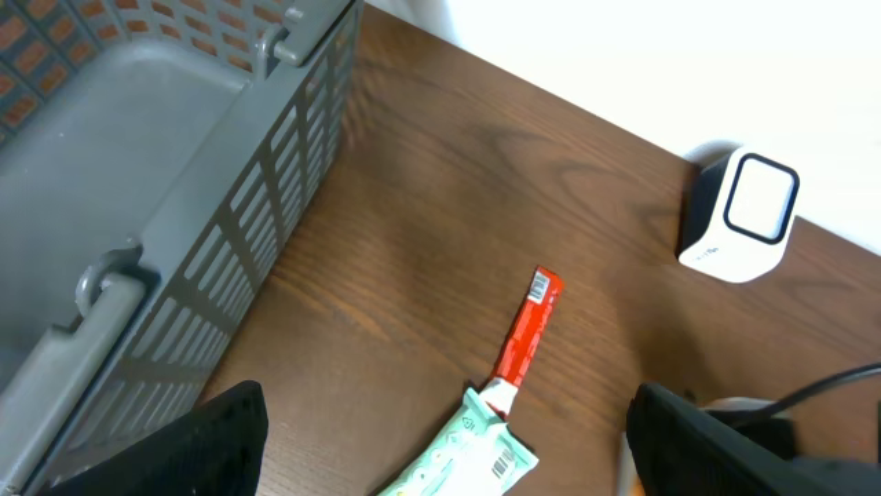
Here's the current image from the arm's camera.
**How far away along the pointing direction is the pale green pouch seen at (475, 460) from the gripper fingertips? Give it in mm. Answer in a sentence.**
Counting only the direction the gripper points, the pale green pouch seen at (475, 460) is ahead of the jaw tips by 182 mm.

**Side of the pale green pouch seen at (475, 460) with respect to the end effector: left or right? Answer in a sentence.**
The pale green pouch seen at (475, 460) is positioned to the gripper's right.

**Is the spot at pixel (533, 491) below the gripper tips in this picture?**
Yes.

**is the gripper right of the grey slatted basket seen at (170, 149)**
yes

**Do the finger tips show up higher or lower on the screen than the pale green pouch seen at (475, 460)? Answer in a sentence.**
The finger tips are higher in the photo.

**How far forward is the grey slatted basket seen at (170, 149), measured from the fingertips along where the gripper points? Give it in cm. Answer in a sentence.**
Depth-wise, along the approach, the grey slatted basket seen at (170, 149) lies in front of the fingers by 33.4 cm.

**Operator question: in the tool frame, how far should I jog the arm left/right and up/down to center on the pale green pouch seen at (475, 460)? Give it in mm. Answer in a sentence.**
The sideways and vertical offset from the gripper's axis to the pale green pouch seen at (475, 460) is 27 mm to the right and 247 mm down.

